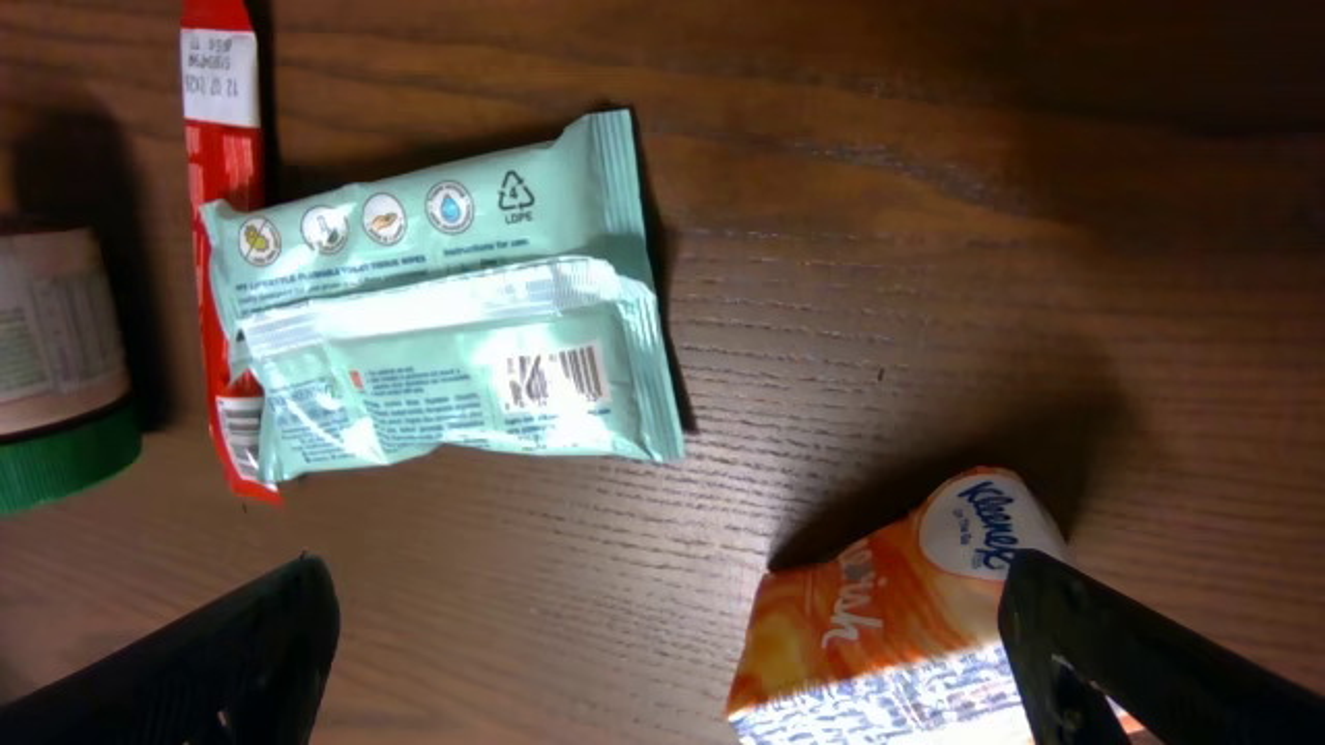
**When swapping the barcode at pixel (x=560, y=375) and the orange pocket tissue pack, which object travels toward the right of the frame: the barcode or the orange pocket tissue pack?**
the barcode

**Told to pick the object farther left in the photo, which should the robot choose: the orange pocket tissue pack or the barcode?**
the barcode

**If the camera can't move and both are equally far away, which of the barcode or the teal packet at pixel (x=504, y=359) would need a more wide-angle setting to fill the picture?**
the teal packet

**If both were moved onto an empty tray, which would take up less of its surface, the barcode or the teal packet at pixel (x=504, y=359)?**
the barcode

